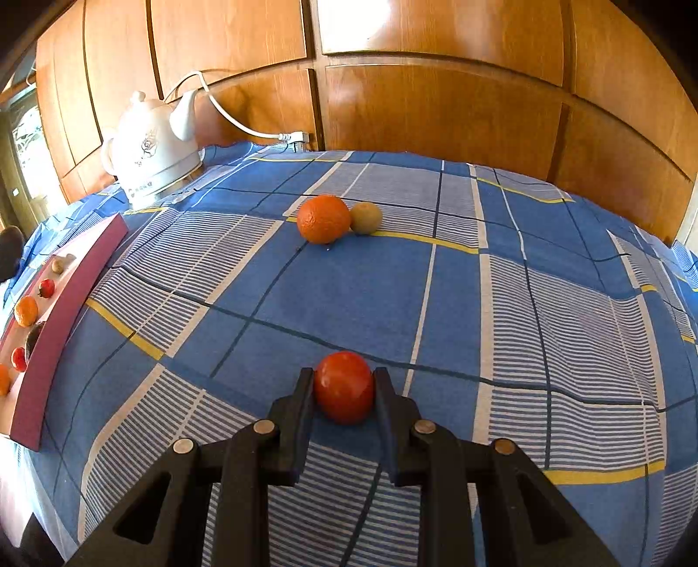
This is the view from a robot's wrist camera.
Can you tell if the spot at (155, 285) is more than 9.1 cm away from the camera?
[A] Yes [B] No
A
